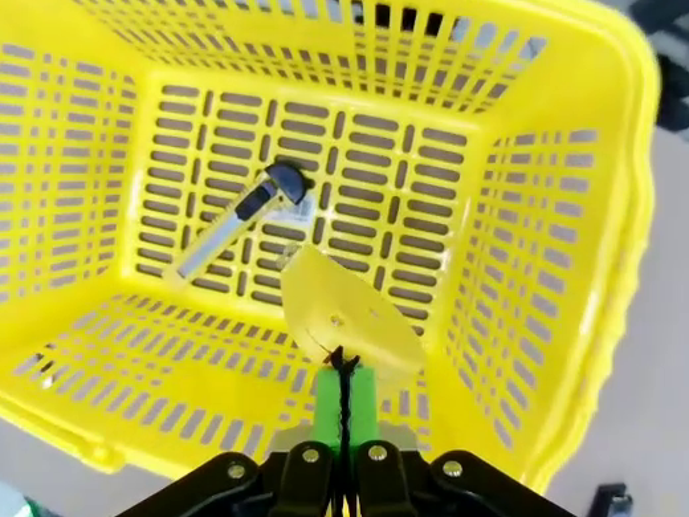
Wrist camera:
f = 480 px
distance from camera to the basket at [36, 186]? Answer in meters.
0.270 m or so.
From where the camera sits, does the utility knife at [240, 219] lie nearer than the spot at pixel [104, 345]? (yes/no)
no
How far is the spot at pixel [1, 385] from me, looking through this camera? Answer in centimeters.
Around 22.7 cm.
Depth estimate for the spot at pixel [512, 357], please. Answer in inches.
The spot at pixel [512, 357] sits about 9.7 in away.
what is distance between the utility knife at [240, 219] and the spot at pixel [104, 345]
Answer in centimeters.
My estimate is 14.0 cm.
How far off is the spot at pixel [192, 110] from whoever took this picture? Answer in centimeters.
Approximately 36.4 cm.
